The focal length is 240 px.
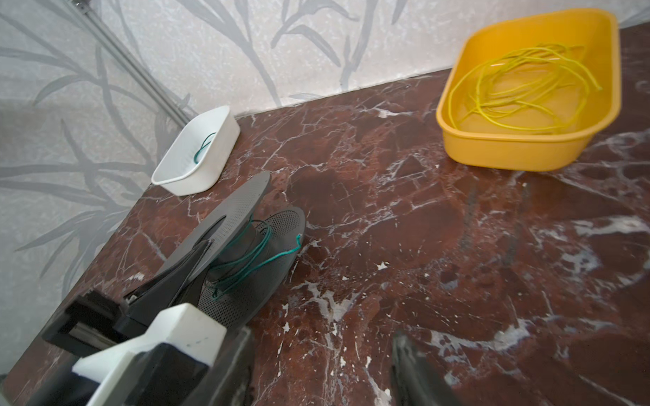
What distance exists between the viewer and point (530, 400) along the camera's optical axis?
19.8 centimetres

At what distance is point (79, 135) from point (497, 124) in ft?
2.992

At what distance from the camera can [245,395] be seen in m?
0.083

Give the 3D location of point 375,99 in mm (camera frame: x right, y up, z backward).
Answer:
(107, 206, -507)

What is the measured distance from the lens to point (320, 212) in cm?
39.1

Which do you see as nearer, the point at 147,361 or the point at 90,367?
the point at 147,361

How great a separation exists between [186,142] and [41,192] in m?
0.330

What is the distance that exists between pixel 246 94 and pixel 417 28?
467 millimetres

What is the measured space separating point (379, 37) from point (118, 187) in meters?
0.789

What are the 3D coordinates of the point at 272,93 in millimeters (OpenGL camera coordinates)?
(-148, 291, -671)

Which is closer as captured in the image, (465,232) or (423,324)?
(423,324)

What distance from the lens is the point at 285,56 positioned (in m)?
0.579

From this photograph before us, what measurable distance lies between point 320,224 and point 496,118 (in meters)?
0.303

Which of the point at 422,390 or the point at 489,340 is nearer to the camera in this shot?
the point at 422,390

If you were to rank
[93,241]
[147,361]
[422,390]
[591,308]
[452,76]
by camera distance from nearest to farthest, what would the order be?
1. [422,390]
2. [147,361]
3. [591,308]
4. [452,76]
5. [93,241]

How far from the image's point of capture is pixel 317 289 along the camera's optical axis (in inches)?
12.50

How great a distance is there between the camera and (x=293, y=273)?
344 mm

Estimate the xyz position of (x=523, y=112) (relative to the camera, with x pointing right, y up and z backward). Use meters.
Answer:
(0.284, 0.122, -0.348)

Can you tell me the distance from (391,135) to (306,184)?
0.175m

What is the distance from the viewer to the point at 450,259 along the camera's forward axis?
280mm

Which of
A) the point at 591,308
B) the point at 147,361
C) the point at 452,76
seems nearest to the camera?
the point at 147,361

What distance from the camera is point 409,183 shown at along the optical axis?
357 millimetres

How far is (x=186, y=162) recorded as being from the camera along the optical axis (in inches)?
25.18
